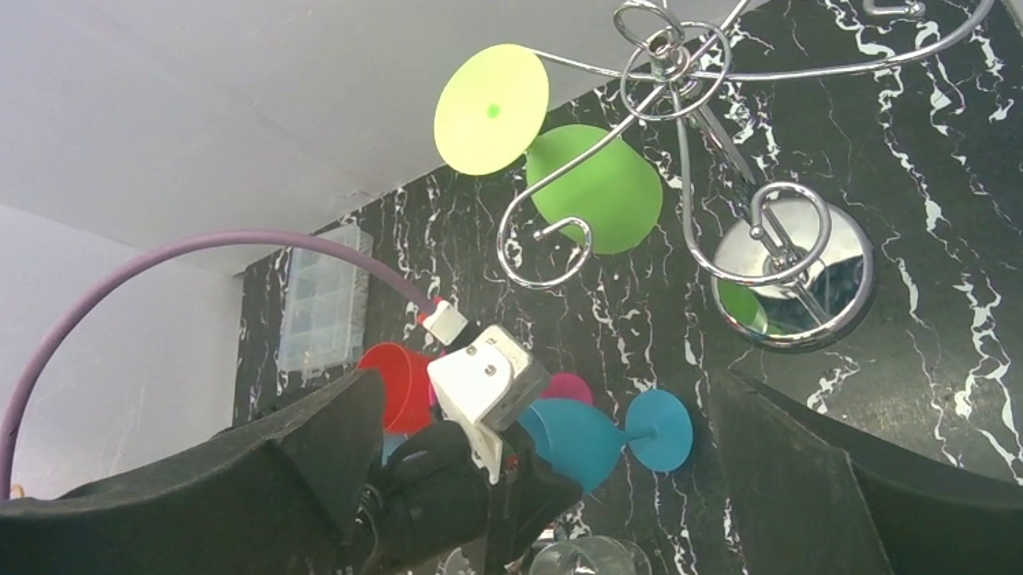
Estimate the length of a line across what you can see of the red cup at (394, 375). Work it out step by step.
Actual span ≈ 8.8 cm
Edges: (394, 343), (394, 432)
Span in pixels = 432 − 343 = 89 px
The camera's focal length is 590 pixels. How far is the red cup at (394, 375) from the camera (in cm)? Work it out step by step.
Depth = focal length × actual span ÷ span in pixels = 590 × 8.8 ÷ 89 = 58.3 cm
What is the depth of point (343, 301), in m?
0.825
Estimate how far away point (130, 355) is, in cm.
90.3
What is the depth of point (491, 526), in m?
0.333
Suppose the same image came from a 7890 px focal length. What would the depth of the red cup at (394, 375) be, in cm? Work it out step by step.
Depth = focal length × actual span ÷ span in pixels = 7890 × 8.8 ÷ 89 = 780.1 cm
